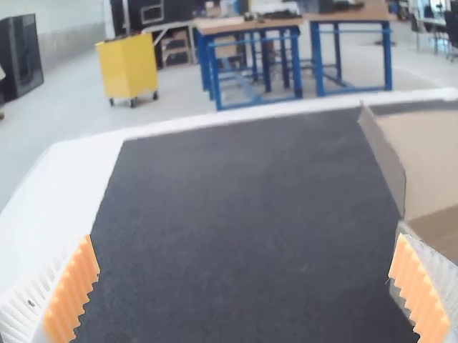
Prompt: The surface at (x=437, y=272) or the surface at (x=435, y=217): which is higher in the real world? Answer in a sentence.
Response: The surface at (x=437, y=272) is higher.

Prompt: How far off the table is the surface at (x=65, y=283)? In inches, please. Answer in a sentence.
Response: Its height is 9.0 inches.

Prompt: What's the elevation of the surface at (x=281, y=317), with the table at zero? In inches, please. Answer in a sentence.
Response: It's 0.0 inches up.

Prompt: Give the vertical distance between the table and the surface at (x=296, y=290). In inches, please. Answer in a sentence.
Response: Its height is 0.0 inches.

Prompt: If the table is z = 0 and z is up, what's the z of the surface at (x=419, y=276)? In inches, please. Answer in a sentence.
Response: It's 8.6 inches up.

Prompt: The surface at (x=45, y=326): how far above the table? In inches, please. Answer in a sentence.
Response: Its height is 9.0 inches.

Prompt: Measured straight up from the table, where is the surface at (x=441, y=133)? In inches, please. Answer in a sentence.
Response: Its height is 5.5 inches.

